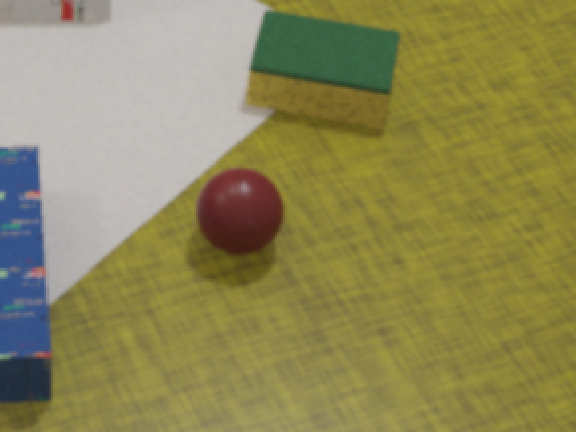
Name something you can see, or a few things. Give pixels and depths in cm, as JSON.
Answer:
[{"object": "sponge", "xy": [322, 69], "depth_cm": 114.6}]

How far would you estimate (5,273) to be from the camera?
985 mm

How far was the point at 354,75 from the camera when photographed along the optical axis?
1.145m

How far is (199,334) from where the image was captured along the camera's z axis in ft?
3.370

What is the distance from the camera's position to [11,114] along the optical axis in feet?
3.750
